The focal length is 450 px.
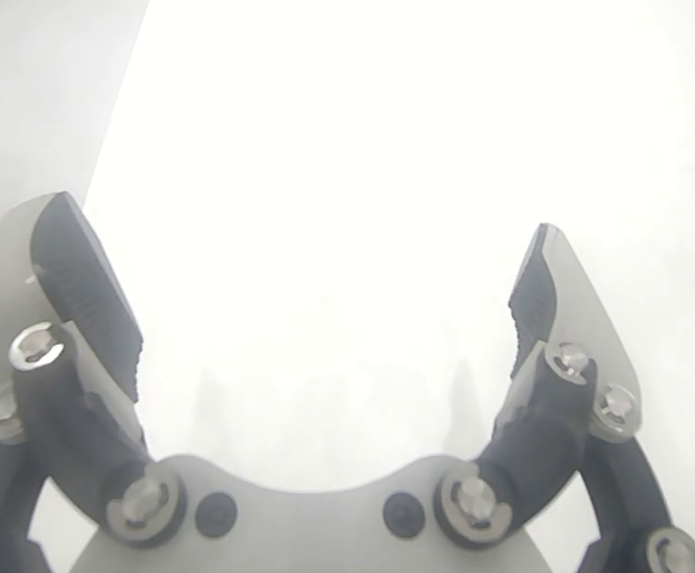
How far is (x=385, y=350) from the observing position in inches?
9.01

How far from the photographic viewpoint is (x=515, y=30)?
0.319m

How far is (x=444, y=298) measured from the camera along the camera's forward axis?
0.237m

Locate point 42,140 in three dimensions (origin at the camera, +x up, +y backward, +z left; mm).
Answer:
(492, -1390, 1059)

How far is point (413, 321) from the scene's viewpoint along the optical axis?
233 millimetres

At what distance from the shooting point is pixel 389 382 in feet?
0.729

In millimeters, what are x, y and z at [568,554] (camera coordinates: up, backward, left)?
(-100, -183, -82)

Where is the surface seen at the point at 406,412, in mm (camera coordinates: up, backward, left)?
(-56, -215, -27)

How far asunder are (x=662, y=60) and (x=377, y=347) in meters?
0.283

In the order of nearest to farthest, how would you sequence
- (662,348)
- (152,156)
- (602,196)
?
1. (662,348)
2. (602,196)
3. (152,156)

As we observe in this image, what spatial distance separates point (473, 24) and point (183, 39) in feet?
0.823

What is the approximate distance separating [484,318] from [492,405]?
0.136 ft

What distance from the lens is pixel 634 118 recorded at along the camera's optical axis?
10.75 inches

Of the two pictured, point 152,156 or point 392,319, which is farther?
point 152,156

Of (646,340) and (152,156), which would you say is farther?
(152,156)

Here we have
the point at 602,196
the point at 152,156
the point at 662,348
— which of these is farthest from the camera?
the point at 152,156

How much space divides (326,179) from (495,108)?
0.411 feet

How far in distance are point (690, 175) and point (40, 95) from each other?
6.432 ft

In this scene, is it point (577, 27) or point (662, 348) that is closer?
point (662, 348)

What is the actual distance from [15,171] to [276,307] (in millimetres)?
1580

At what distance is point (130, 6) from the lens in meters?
1.671

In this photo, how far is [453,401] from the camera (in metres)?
0.215

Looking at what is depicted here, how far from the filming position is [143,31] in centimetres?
36.6
